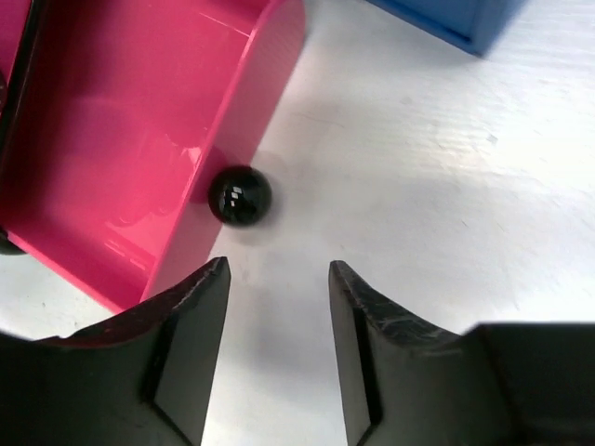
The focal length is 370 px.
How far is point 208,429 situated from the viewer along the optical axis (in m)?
0.225

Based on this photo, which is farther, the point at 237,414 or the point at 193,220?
the point at 237,414

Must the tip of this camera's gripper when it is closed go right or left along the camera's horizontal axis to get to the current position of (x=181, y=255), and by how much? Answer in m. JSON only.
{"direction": "left", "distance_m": 0.048}

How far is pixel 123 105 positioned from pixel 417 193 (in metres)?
0.172

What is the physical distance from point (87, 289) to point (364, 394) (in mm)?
173

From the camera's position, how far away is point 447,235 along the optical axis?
0.167 m

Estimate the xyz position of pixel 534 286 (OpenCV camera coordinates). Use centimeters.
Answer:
(10.5, 2.6, 15.6)

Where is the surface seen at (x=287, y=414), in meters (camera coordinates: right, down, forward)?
(-0.002, 0.106, 0.204)

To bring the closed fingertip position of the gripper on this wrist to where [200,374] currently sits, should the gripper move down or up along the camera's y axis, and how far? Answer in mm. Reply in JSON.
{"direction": "down", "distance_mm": 27}

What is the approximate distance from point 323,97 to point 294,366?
5.64 inches

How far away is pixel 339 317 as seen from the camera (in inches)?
4.49

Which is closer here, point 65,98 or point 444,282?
point 444,282

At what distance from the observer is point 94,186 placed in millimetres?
223

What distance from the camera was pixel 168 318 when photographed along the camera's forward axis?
8.6cm

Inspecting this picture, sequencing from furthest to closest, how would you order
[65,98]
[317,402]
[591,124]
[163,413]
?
[65,98] → [317,402] → [591,124] → [163,413]

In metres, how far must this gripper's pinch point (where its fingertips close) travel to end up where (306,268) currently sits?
0.045

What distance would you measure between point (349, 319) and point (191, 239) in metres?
0.108

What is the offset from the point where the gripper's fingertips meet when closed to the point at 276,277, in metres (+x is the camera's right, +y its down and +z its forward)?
(-0.002, 0.011, 0.050)

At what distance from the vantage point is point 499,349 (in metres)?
0.033

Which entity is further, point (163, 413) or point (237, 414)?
point (237, 414)

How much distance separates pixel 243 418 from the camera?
8.46 inches

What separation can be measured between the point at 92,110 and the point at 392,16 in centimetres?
17.6

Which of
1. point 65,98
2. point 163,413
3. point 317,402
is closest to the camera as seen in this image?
point 163,413

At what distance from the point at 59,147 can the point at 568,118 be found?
0.269 metres

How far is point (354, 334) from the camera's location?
0.086m

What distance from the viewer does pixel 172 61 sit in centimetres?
20.0

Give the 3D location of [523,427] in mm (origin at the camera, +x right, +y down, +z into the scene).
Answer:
(19, 17, 30)
